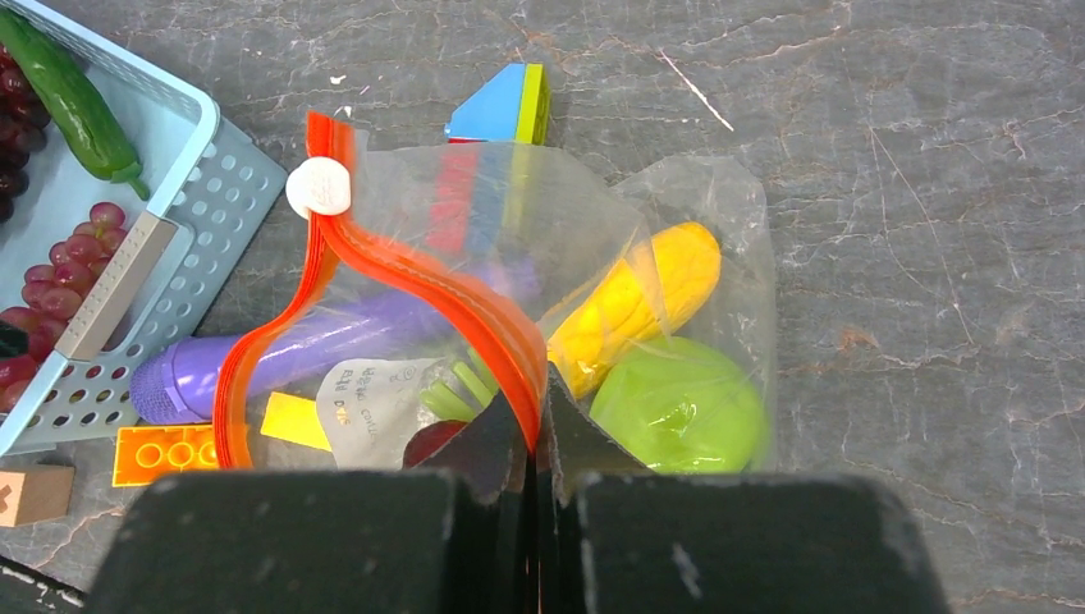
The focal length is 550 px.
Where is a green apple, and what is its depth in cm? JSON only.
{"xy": [676, 406], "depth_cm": 25.4}
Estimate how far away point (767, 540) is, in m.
0.03
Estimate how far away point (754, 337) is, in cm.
29.1
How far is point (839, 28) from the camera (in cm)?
31.9
